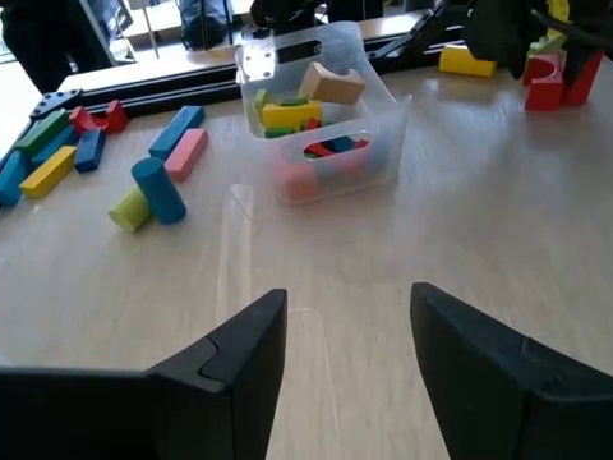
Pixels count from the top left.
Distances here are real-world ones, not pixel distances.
Prompt: Compute the norm of the vector from the spot at pixel (x=275, y=210) to the spot at pixel (x=392, y=281). Reply in plain English.
Response: Estimated: 0.134 m.

Prompt: So how far away from us is the spot at pixel (x=304, y=214) in this picture? Reply in plain English.
Response: It's 0.383 m away.

Prompt: Say the depth of the spot at pixel (x=124, y=217). Reply in plain English.
Response: About 0.384 m from the camera.

